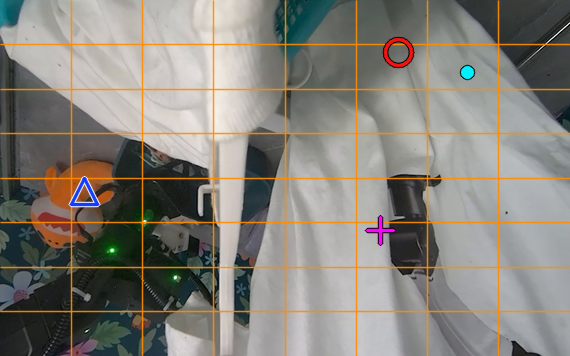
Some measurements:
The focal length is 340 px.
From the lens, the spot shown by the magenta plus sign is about 13.8 inches away.
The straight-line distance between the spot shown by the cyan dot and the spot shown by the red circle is 2.5 inches.
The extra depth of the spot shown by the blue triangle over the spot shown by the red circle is 7.6 inches.
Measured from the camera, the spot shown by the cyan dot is 13.5 inches away.
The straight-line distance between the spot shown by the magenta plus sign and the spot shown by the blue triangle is 19.3 inches.
